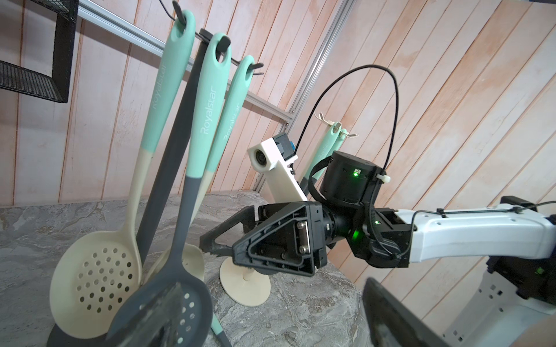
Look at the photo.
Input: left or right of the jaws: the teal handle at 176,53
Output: Left
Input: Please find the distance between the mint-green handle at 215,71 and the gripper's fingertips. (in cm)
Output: 14.4 centimetres
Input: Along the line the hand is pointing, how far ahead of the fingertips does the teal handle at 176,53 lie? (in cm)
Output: 10.8 centimetres
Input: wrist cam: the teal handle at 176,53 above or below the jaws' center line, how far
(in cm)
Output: Up 10.0 centimetres
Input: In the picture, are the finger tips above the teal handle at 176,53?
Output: No
